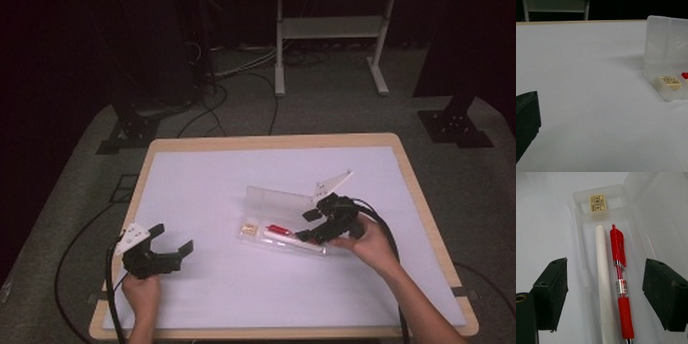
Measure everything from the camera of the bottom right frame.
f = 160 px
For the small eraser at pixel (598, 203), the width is 2.1 centimetres.
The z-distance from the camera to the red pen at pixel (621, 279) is 16.9 centimetres.
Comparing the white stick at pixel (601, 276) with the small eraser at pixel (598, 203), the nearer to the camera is the white stick.
